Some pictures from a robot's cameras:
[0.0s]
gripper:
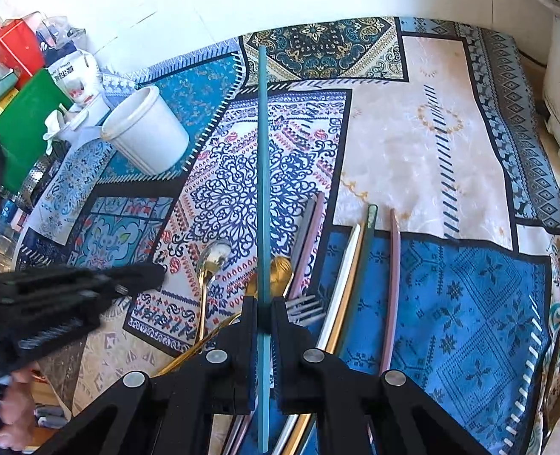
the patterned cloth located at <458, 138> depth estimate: 21.1 cm
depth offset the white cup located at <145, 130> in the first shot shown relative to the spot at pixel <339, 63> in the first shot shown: -5.5 cm
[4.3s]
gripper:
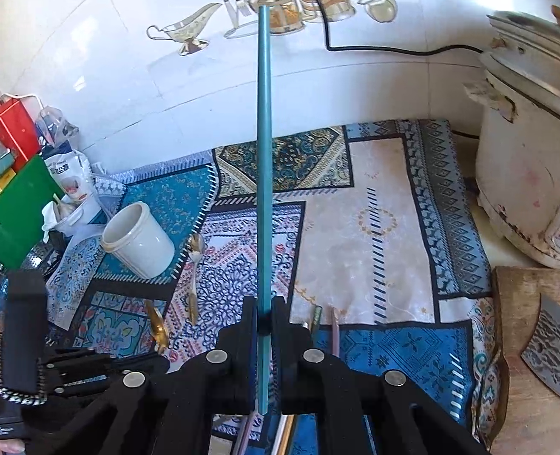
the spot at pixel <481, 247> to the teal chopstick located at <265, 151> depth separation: 16.1 cm
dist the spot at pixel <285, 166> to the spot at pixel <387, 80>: 22.7 cm
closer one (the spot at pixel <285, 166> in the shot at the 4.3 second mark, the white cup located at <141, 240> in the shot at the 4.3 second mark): The white cup located at <141, 240> in the shot at the 4.3 second mark
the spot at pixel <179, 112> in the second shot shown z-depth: 41.9 cm
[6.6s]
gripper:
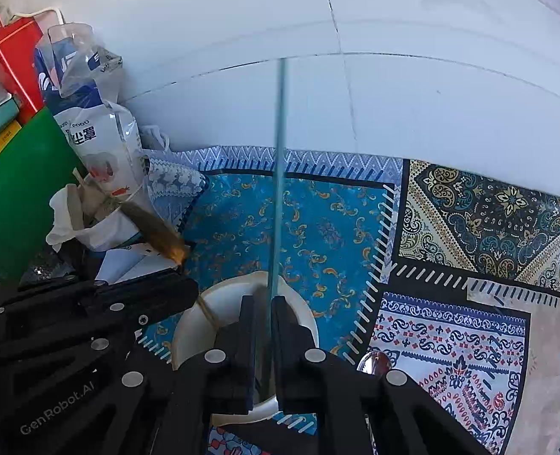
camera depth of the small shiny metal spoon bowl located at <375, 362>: 17.6 cm
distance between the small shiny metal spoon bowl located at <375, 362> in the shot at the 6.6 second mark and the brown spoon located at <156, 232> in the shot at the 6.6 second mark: 25.7 cm
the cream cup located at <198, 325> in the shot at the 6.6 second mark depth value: 15.7 cm
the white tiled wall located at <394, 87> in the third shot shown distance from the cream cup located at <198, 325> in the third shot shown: 23.7 cm
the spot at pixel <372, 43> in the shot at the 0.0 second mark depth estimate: 28.1 cm
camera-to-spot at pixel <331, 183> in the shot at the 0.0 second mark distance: 22.9 cm
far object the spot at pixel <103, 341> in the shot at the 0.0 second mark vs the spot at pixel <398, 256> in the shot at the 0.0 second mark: The spot at pixel <103, 341> in the shot at the 0.0 second mark
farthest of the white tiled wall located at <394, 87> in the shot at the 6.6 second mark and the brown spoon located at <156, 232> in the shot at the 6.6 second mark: The brown spoon
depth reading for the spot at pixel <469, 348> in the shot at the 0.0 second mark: 13.1 cm
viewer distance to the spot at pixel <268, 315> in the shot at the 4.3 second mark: 10.9 cm
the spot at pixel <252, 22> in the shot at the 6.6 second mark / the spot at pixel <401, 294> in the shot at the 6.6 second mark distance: 27.7 cm
